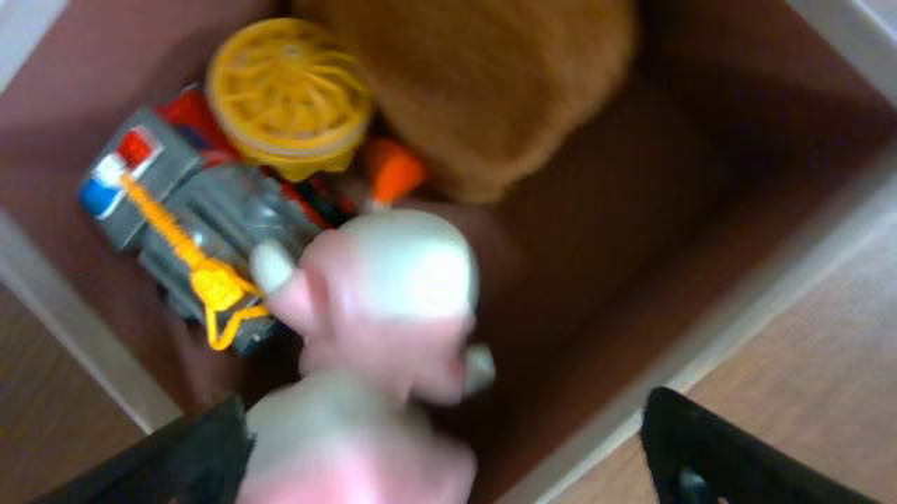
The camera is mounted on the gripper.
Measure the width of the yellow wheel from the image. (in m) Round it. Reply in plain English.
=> Approximately 0.05 m.
